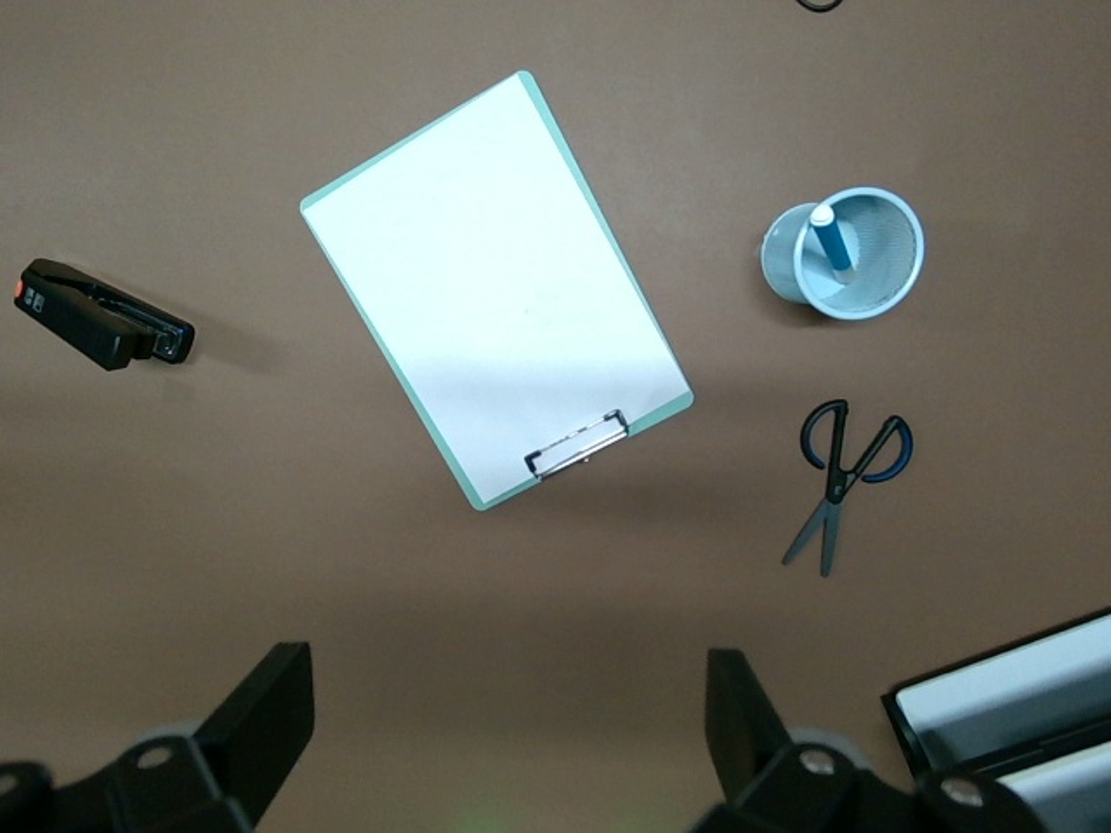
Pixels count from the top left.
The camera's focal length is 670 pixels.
**Question:** Turning the image 90 degrees counterclockwise, in which half would the light-blue cup near [874, 226] land, top or bottom?
[A] bottom
[B] top
**Answer:** B

**Question:** If the arm reached for the image centre instead of the light-blue cup near [874, 226], which way would it need to shift to reach the light-blue cup near [874, 226], left or right?
[A] right
[B] left
**Answer:** A

